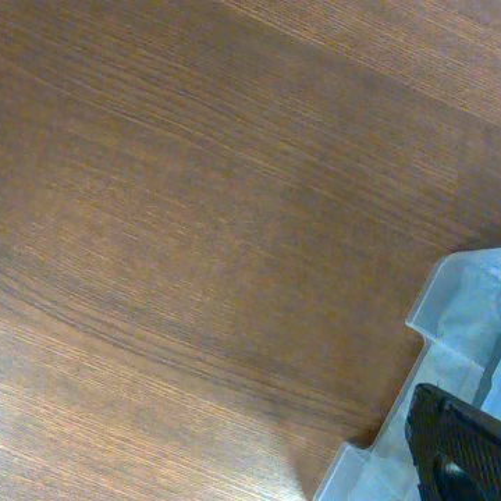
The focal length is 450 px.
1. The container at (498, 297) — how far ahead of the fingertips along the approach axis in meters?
0.164
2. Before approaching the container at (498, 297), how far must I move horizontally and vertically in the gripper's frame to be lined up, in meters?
0.188 right, 0.073 down
